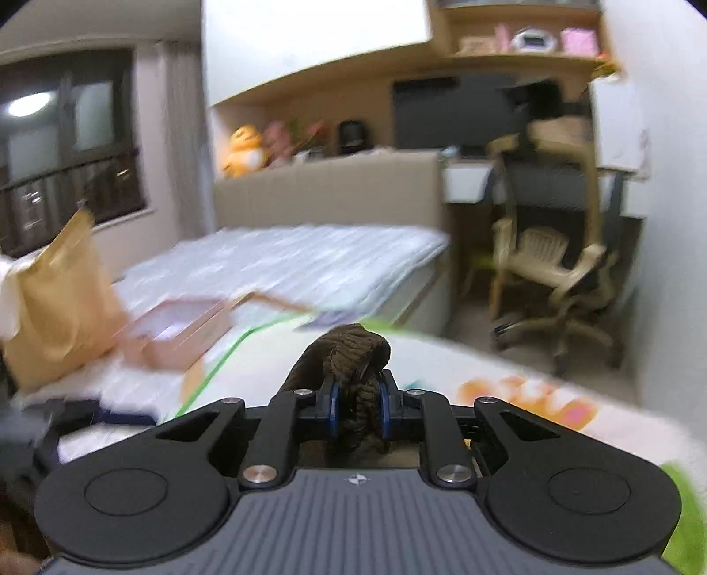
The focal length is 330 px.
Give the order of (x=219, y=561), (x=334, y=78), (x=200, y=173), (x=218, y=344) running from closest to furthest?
(x=219, y=561)
(x=218, y=344)
(x=334, y=78)
(x=200, y=173)

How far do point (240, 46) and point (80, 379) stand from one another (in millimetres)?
1929

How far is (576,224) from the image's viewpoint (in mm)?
942

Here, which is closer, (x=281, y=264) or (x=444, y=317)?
(x=281, y=264)

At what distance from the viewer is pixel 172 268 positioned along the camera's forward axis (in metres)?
1.182

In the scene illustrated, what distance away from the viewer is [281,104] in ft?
6.415

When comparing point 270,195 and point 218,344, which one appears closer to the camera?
point 218,344

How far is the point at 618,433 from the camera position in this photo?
26.3 centimetres

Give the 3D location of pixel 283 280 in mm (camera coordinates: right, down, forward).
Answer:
(-201, -55, 892)

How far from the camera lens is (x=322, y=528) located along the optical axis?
1.74 inches

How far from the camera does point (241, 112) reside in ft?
6.176

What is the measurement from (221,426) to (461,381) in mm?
379

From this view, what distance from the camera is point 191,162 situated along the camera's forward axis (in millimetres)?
2265

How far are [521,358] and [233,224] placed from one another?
1.699 m

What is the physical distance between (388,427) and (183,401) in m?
0.447

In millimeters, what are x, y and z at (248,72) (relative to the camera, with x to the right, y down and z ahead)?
(-620, -1312, 1480)

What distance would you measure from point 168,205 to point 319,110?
1430 mm

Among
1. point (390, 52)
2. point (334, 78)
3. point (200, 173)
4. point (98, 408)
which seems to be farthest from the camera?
point (200, 173)

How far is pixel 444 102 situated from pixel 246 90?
3.697 ft

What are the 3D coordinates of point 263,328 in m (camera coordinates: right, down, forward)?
(-0.180, 0.055, 0.612)

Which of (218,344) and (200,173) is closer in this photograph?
(218,344)

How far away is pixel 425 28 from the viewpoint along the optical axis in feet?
3.380

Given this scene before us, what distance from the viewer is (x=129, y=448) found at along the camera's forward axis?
5.5cm
